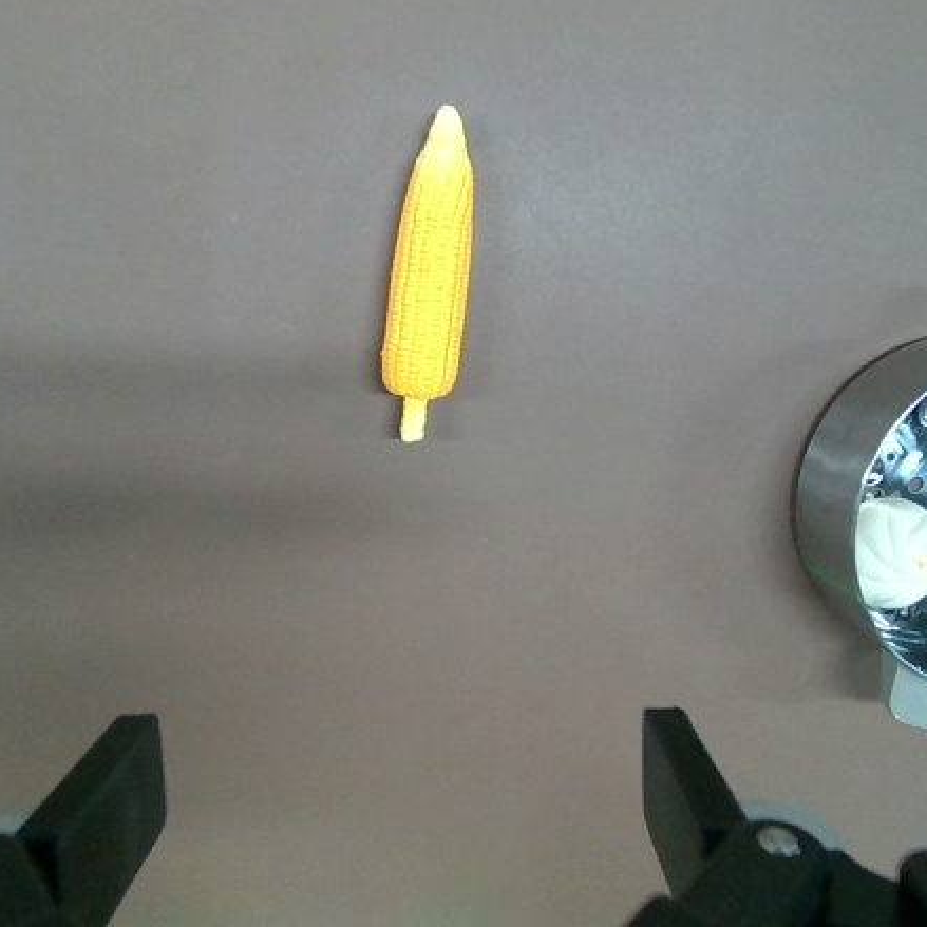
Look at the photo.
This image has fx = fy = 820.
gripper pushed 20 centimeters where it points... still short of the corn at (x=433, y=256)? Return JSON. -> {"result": true}
